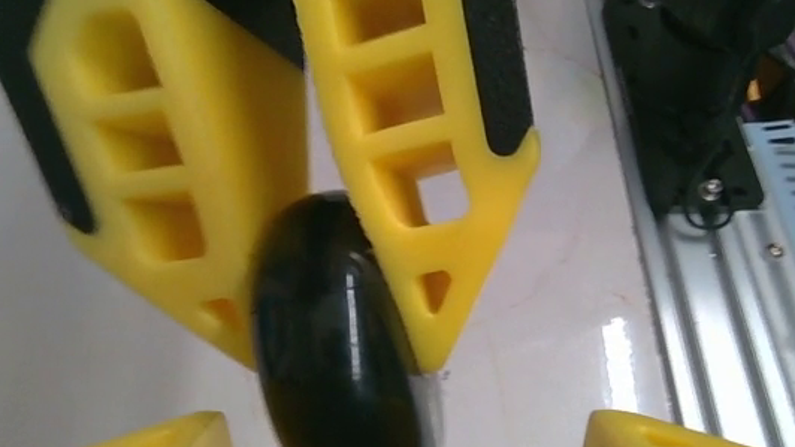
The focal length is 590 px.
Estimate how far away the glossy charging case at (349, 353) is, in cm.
8.0
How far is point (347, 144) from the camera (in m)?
0.076
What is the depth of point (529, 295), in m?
0.341
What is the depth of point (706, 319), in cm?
33.3
